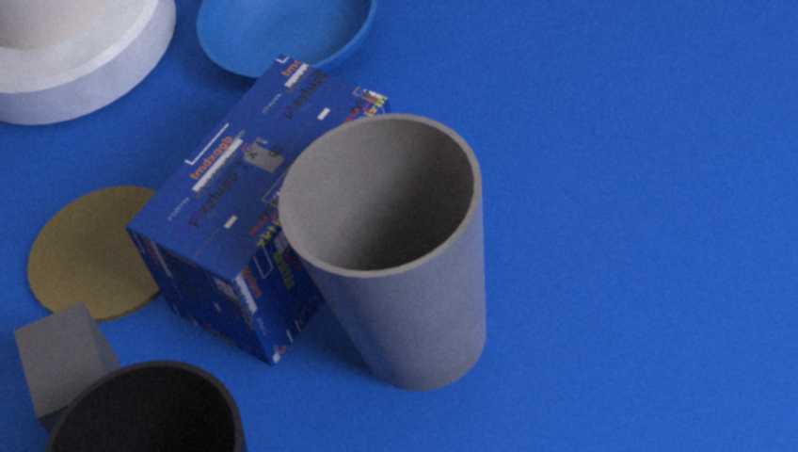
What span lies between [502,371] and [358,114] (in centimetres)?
13.8

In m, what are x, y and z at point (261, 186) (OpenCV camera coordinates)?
(-0.063, -0.018, 0.647)

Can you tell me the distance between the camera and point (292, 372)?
0.672 m

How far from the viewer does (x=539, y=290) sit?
674mm

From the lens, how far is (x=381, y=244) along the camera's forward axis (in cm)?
65.8

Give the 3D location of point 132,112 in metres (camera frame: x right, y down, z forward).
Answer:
(-0.150, -0.064, 0.794)

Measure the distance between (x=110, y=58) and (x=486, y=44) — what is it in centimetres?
20.7

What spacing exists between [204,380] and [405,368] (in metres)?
0.095

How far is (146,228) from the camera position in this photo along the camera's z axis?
645 millimetres

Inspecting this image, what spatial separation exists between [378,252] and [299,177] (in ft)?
0.251

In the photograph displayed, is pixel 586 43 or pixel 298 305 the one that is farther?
pixel 586 43

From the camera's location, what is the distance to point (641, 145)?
715mm

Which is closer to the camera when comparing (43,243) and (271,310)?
(271,310)

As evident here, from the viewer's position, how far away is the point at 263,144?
2.174ft

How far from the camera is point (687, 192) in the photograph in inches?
27.28

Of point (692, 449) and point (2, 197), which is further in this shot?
point (2, 197)

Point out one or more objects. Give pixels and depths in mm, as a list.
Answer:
- coaster (93, 256): 731 mm
- box (233, 215): 640 mm

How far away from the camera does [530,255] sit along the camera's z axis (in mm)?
687
